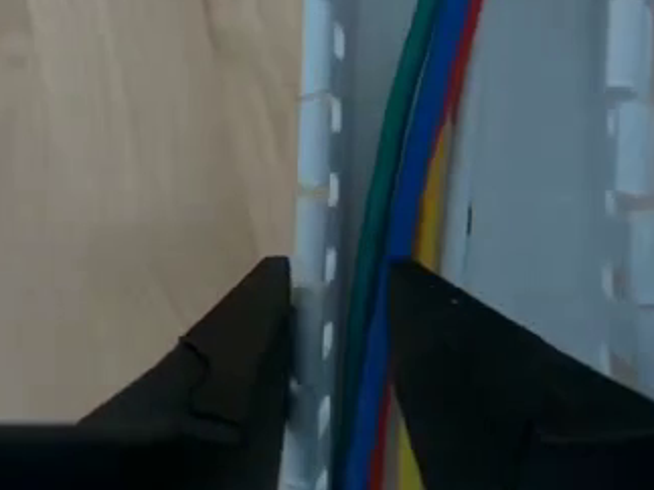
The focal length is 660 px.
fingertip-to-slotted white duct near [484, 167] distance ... 4 cm
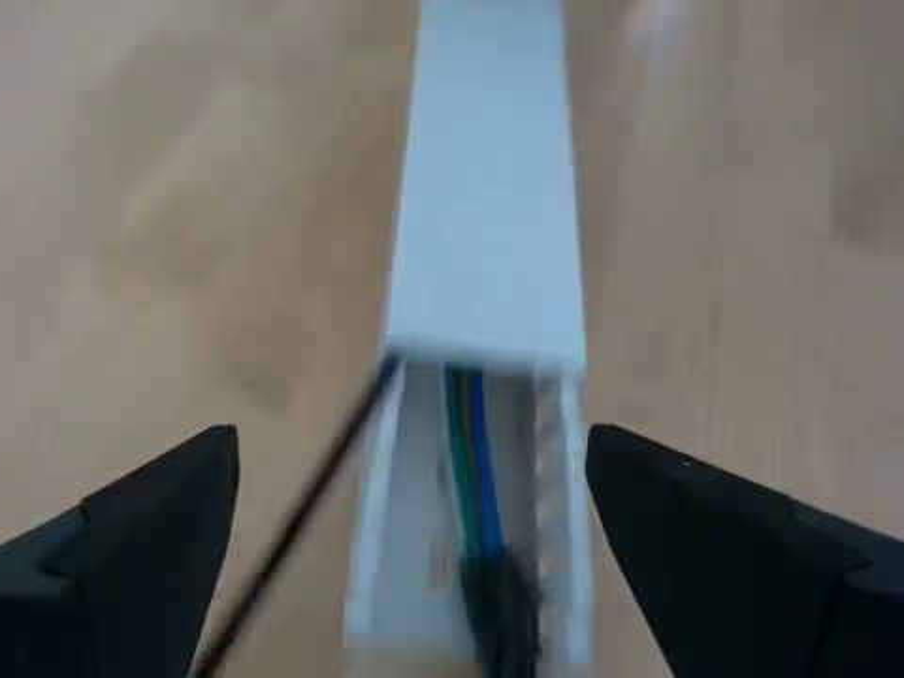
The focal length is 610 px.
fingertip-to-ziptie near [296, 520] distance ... 8 cm
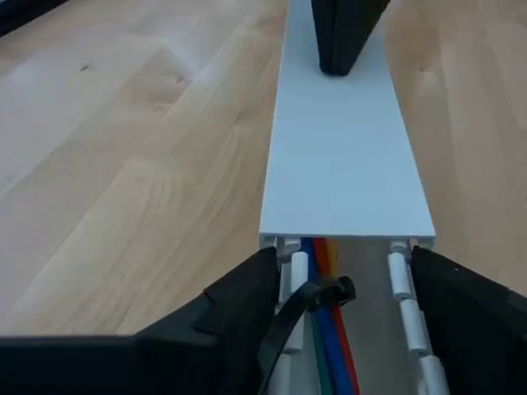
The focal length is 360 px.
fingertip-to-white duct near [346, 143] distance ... 4 cm
